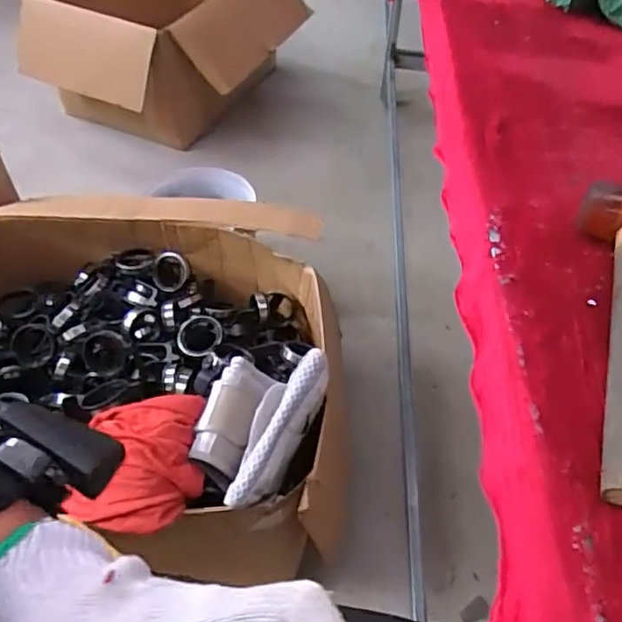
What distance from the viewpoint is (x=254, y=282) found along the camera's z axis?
111.6 cm

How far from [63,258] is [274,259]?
420mm

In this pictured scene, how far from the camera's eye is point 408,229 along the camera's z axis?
6.498 ft

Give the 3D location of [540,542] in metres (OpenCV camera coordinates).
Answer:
(0.163, 0.163, 0.395)

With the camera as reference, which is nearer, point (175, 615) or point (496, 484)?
point (175, 615)

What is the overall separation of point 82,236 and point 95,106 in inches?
35.58

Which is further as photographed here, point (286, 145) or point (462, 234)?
point (286, 145)

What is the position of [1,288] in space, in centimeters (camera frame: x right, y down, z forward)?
(-58.5, -4.5, 114.1)

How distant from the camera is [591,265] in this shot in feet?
1.73

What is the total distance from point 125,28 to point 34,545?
1545 millimetres

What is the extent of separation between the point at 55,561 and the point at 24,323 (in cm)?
85.0

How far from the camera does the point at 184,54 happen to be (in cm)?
168.6

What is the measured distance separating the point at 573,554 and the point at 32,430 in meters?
0.34

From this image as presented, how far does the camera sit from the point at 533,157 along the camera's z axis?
655mm

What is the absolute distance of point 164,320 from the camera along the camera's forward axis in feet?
3.37

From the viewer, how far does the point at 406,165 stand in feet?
6.92

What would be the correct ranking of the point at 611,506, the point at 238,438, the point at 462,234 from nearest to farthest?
the point at 611,506, the point at 462,234, the point at 238,438

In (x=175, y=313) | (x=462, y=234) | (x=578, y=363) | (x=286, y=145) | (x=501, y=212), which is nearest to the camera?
(x=578, y=363)

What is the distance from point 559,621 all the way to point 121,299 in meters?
0.88

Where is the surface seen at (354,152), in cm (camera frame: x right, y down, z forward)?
(15.0, -53.6, 189.2)

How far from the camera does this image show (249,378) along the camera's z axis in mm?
810

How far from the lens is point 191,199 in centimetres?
134.9

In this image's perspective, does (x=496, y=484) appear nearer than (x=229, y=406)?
Yes
